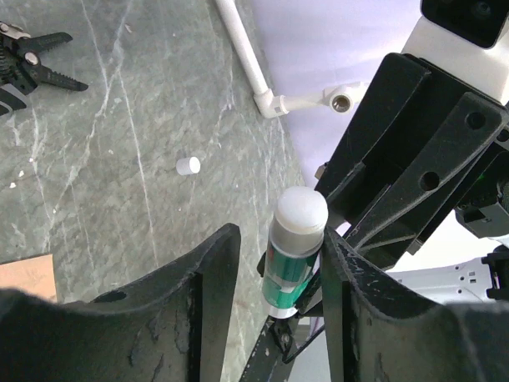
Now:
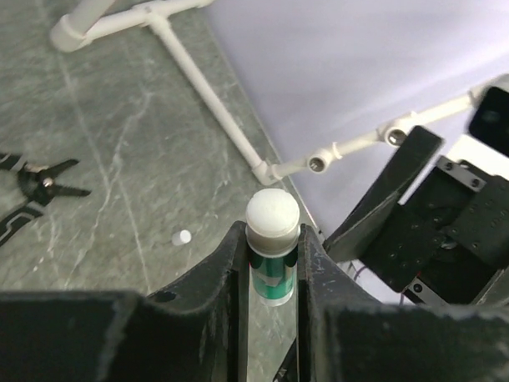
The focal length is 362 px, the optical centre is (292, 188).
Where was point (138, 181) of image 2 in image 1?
[142, 84]
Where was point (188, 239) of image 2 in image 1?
[197, 169]
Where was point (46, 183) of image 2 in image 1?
[29, 59]
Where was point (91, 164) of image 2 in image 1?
[86, 47]
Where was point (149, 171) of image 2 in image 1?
[154, 74]
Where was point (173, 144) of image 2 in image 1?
[180, 45]
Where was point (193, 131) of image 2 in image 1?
[201, 34]
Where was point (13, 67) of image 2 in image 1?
out of view
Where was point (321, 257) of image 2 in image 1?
on the gripper
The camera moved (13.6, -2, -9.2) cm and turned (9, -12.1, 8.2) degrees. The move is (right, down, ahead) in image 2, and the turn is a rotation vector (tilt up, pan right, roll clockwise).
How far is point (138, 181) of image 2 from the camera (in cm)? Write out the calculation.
In image 1: (142, 84)
Lens distortion: small
Corrected for the turn = (142, 84) rotated by (-9, 12.1, -8.2) degrees = (220, 163)
Parallax in x = 220 - 138 = 82 px
Pixels from centre = 220 - 292 = -72 px
Depth = (focal length · move right - pixels from centre · move ahead) / parallax = (362 · 13.6 - (-72) · (-9.2)) / 82 = (4923.2 - 662.4) / 82 = 4260.8 / 82 = 52.0 cm
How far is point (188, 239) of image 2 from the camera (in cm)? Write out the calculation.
In image 1: (197, 169)
Lens distortion: small
Corrected for the turn = (197, 169) rotated by (-9, 12.1, -8.2) degrees = (277, 234)
Parallax in x = 277 - 188 = 89 px
Pixels from centre = 277 - 292 = -15 px
Depth = (focal length · move right - pixels from centre · move ahead) / parallax = (362 · 13.6 - (-15) · (-9.2)) / 89 = (4923.2 - 138) / 89 = 4785.2 / 89 = 53.8 cm
